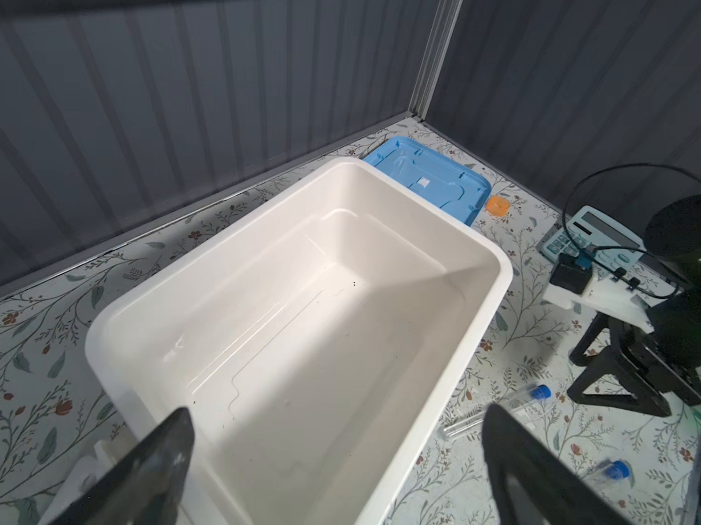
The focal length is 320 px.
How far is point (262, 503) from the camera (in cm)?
31.5
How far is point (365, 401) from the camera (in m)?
0.387
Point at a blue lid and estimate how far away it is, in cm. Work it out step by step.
Position in the image: (428, 173)
Edges: (382, 143), (482, 205)
Apparent size = √((482 − 382)² + (205 − 143)²) = 118 px
Actual size ≈ 24.7 cm
Distance from the camera = focal length × actual size / apparent size = 320 × 24.7 / 118 = 67.0 cm
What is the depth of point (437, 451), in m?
0.366
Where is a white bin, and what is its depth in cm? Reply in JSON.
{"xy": [312, 328], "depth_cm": 43.5}
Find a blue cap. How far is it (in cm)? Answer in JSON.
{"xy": [541, 392], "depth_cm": 40.7}
